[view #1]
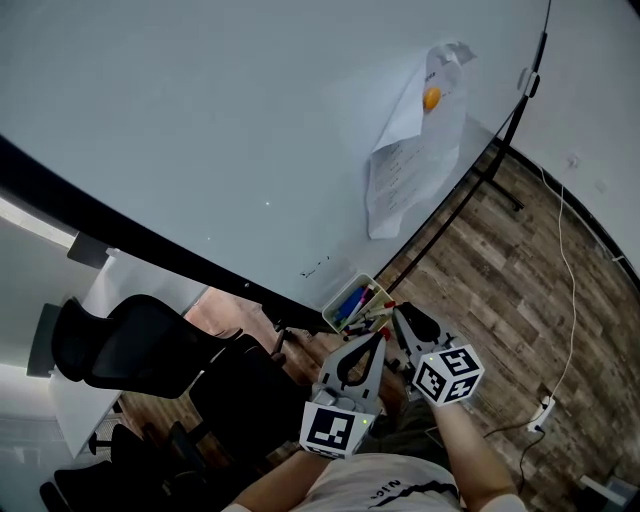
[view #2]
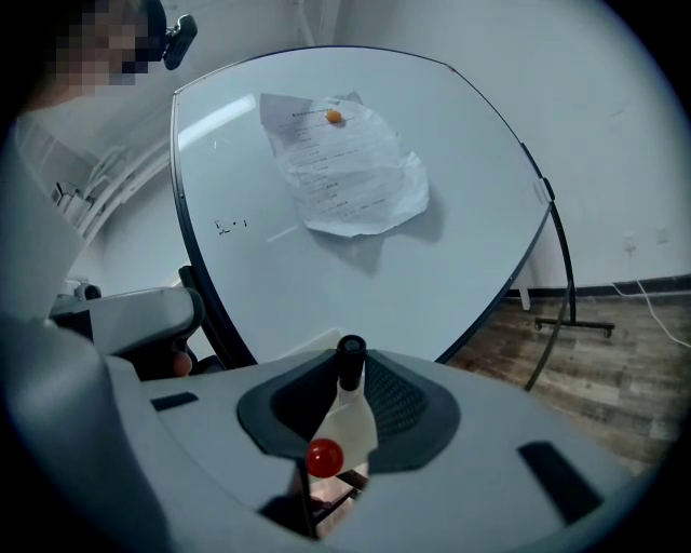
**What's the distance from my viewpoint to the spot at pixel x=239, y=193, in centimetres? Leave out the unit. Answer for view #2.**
19.3

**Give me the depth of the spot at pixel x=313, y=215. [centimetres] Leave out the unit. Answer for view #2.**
21.0

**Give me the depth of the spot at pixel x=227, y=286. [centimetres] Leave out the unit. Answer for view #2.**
18.3

